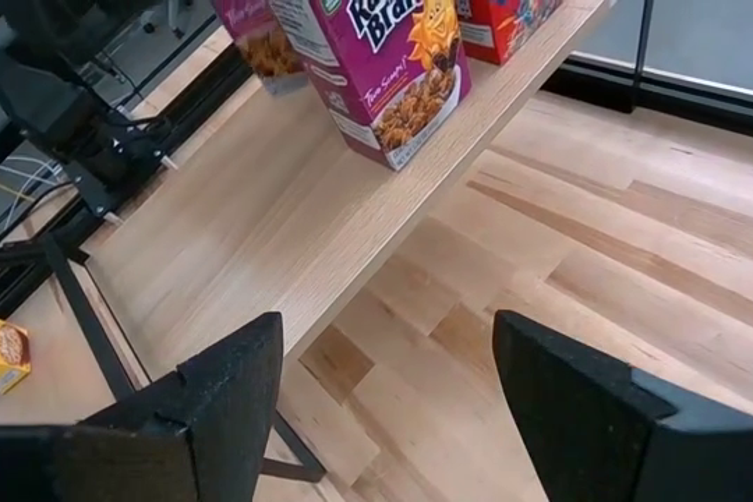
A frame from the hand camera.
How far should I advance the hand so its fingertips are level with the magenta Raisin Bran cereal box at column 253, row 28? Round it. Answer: About 0.19 metres, forward only.
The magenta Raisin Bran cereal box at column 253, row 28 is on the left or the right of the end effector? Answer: Left, as far as I can tell.
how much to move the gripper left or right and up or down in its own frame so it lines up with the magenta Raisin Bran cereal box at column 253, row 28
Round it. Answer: Move 0.07 metres left and 0.08 metres up.
